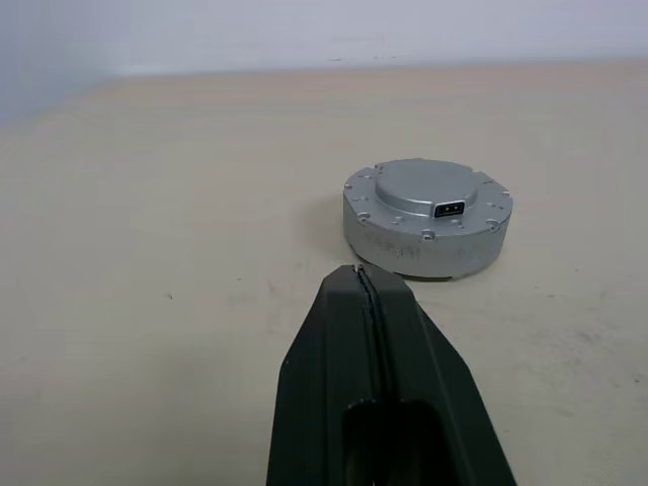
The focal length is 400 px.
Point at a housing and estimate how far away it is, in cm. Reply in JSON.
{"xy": [425, 247], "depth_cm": 18.5}
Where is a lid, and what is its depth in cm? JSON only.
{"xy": [410, 184], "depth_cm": 20.7}
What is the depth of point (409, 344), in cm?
6.5
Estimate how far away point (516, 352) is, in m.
0.158
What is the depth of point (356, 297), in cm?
7.5
